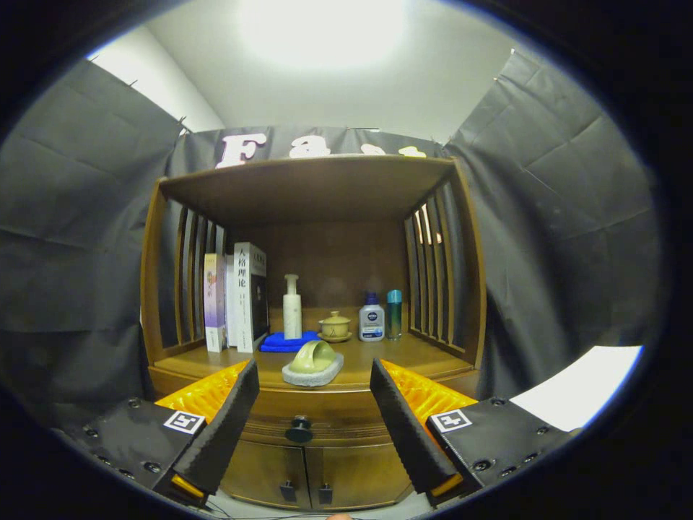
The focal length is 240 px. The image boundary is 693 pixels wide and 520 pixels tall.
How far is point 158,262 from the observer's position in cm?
32.3

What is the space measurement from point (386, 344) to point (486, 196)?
4.127 ft

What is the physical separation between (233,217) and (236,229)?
120 millimetres

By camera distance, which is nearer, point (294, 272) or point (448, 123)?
point (294, 272)

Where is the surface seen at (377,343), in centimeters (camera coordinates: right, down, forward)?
(7.7, 22.5, 52.8)

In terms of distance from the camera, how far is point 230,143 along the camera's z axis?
4.068 ft

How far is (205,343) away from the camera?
0.444 meters

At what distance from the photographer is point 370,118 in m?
2.377

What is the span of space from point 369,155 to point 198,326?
531mm

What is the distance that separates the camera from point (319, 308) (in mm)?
646

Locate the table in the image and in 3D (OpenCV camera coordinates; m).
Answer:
[399,355], at (0.108, 0.210, 0.418)

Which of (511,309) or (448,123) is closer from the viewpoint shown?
(511,309)

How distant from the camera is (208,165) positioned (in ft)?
3.785

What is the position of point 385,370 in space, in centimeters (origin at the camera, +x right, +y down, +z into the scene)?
(2.6, 7.6, 12.7)

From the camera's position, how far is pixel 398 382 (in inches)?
4.45

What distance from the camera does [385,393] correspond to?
11.0 centimetres

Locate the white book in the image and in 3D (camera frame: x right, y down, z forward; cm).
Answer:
(249, 296), at (-19.7, 8.5, 44.9)

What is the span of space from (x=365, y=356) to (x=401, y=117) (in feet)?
9.894

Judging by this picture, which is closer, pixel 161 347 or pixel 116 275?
pixel 161 347
